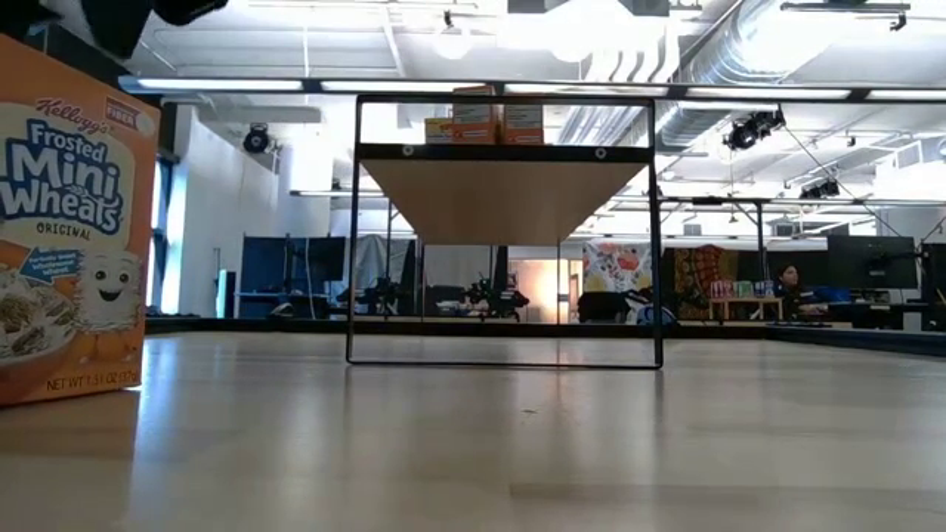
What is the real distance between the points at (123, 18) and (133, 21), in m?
0.004
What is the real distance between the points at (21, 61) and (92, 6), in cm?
8.1
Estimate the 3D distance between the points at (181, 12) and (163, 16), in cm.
1.0
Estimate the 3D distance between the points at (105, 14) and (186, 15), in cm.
12.2
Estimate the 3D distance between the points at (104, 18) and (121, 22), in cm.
0.6
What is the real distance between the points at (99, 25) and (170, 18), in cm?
12.7
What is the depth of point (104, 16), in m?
0.18
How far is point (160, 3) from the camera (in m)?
0.28
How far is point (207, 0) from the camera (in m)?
0.28
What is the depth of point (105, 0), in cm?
17.8
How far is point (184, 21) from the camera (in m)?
0.28
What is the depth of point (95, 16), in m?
0.18
